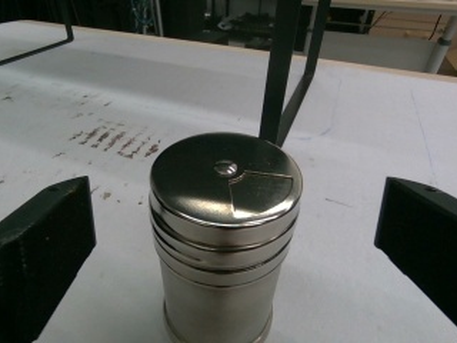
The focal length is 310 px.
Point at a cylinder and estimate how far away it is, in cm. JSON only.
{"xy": [227, 179], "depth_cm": 8.0}
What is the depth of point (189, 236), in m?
0.07
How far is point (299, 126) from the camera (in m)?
0.26
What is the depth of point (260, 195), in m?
0.08
